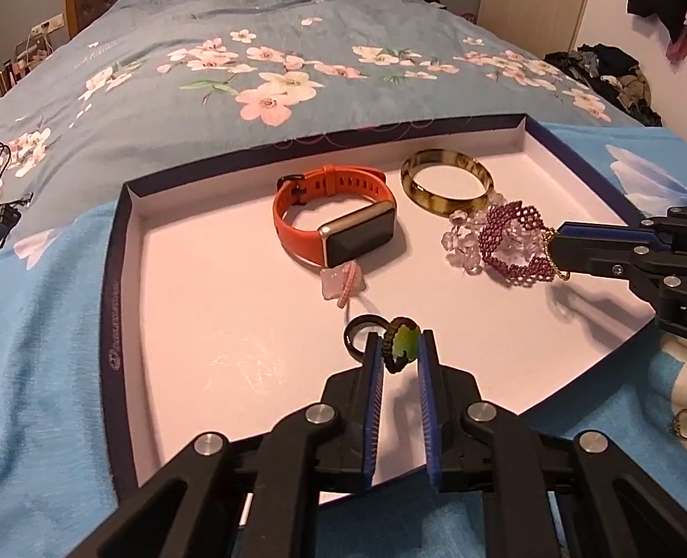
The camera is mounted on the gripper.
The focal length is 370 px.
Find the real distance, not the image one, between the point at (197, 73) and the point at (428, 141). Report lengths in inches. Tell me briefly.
From the point at (197, 73) to the point at (428, 141) it is 15.6 in.

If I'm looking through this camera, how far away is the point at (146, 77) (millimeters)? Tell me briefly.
The estimated depth of the point at (146, 77) from the camera is 444 mm.

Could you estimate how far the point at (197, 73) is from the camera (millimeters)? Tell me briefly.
The point at (197, 73) is at a depth of 438 mm.

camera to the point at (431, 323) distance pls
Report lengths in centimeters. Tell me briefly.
The point at (431, 323) sits 16.5 cm from the camera.

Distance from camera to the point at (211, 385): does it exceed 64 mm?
yes

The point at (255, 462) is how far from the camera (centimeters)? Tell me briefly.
The range from the camera to the point at (255, 462) is 6.9 cm.

